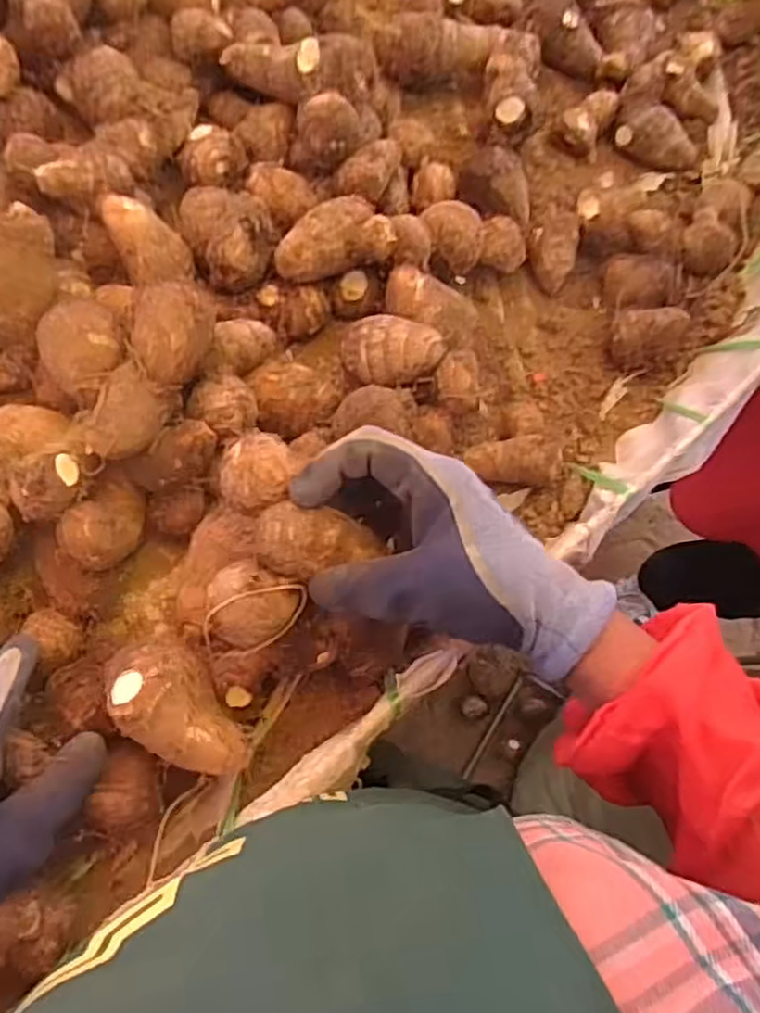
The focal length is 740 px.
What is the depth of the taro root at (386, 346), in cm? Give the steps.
Opposite edges: (340, 351), (446, 351)
Physical span ≈ 6.7 cm
Apparent span = 446 − 340 = 106 px
Depth = focal length × physical span / apparent span = 740 × 6.7 / 106 = 46.8 cm
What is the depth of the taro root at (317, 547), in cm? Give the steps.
Opposite edges: (253, 533), (383, 552)
Physical span ≈ 6.4 cm
Apparent span = √((383 − 253)² + (552 − 533)²) = 131 px
Depth = focal length × physical span / apparent span = 740 × 6.4 / 131 = 36.2 cm
